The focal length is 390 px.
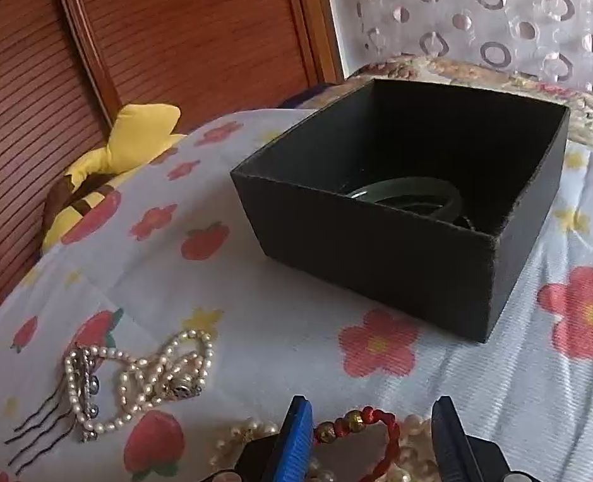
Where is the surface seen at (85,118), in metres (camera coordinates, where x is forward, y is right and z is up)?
(0.769, -0.489, 0.296)

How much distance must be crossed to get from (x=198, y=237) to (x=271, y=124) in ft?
0.575

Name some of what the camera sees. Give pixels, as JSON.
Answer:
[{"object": "smooth green bangle", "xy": [407, 190]}]

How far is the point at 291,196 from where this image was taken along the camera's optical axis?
16.0cm

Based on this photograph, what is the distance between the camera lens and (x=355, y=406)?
0.440 feet

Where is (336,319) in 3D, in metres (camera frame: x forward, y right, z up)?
(0.169, 0.018, -0.035)

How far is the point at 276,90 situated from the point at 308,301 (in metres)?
1.123

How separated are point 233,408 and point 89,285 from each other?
0.176 metres

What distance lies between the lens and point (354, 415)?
4.16 inches

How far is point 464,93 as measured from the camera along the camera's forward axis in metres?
0.199

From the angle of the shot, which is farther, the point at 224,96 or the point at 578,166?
the point at 224,96

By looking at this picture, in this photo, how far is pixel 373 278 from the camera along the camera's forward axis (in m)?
0.158

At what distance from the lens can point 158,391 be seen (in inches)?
6.54

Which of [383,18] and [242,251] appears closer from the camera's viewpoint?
[242,251]

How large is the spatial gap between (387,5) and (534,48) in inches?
31.36

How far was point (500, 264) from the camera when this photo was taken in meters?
0.112

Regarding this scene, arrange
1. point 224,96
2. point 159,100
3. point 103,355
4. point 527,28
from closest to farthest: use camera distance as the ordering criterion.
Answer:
1. point 103,355
2. point 159,100
3. point 224,96
4. point 527,28

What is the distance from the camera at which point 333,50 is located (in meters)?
2.132
